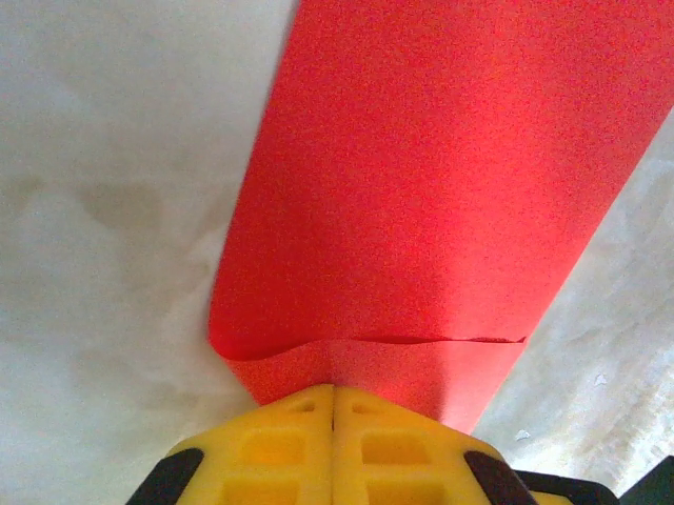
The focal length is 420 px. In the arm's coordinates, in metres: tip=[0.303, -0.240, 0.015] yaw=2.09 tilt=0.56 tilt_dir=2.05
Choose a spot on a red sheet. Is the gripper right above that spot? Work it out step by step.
Red sheet: pixel (448, 146)
Going straight down, the gripper lands at: (329, 402)
Gap right in the image ~ 0.026 m
Gap up in the image ~ 0.055 m
Image right, in the arm's axes = (cos(yaw), sin(yaw)) = (cos(2.09), sin(2.09)) = (-0.496, 0.868)
Image up, in the arm's axes = (-sin(yaw), cos(yaw)) = (-0.868, -0.496)
Move = gap right * image right + gap up * image up = 0.026 * (-0.496, 0.868) + 0.055 * (-0.868, -0.496) = (-0.061, -0.005) m
Target = tip + move = (0.303, -0.240) + (-0.061, -0.005) = (0.242, -0.245) m
Distance to move = sqrt((-0.061)**2 + (-0.005)**2) = 0.061 m
Lined up (within 0.02 m)? 0.061 >= 0.02, so no
